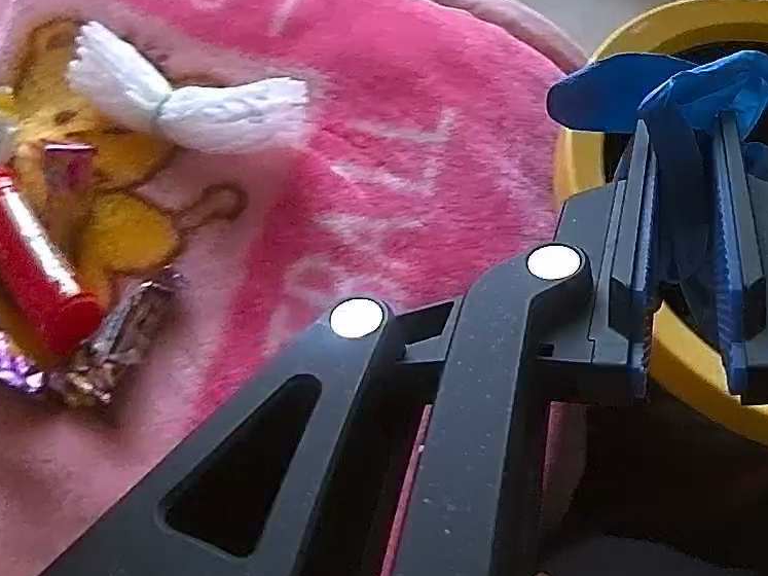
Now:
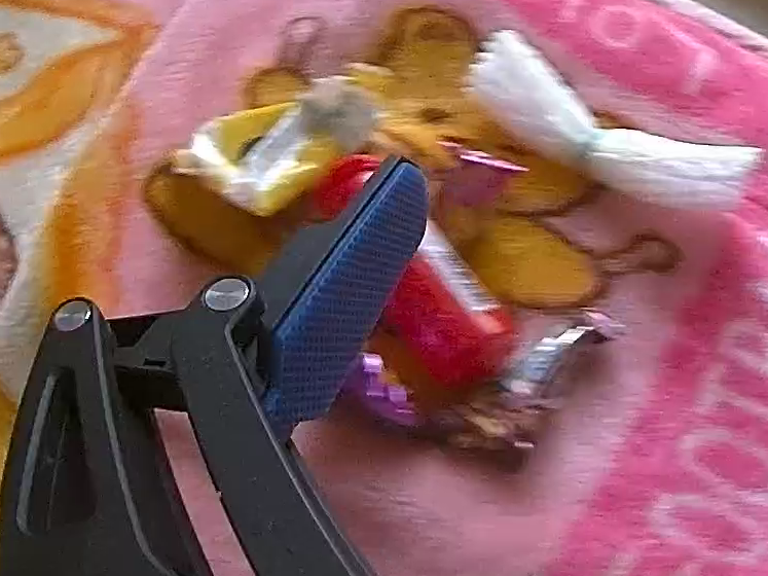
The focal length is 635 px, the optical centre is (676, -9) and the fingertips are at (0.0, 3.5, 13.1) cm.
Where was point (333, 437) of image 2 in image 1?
out of view
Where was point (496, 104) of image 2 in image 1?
[92, 92]
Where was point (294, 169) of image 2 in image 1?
out of view
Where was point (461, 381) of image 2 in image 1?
[59, 348]
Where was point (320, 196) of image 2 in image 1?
out of view
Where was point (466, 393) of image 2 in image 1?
[69, 359]
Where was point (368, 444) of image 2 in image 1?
[19, 417]
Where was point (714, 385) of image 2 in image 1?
[278, 326]
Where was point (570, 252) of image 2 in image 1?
[155, 216]
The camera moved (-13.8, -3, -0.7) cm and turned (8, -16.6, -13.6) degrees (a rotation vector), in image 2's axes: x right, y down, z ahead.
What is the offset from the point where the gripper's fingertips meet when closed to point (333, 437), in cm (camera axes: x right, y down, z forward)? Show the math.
In image 1: out of view, so can't triangulate
Depth by eye ≈ 13.8 cm
Right of the camera ≈ -10.6 cm
Down from the camera ≈ 13.8 cm
From the fingertips = (right, down, depth) − fingertips = (-10.6, 13.8, 13.8) − (0.0, 3.5, 13.1) = (-10.6, 10.3, 0.7) cm
Between the fingers? no
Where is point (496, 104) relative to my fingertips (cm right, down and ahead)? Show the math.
In image 1: (92, 92)
Lens distortion: too large to triangulate
Depth by eye ≈ 27.7 cm
Right of the camera ≈ -8.2 cm
Down from the camera ≈ 5.1 cm
From the fingertips = (right, down, depth) − fingertips = (-8.2, 5.1, 27.7) − (0.0, 3.5, 13.1) = (-8.2, 1.6, 14.6) cm
Between the fingers? no
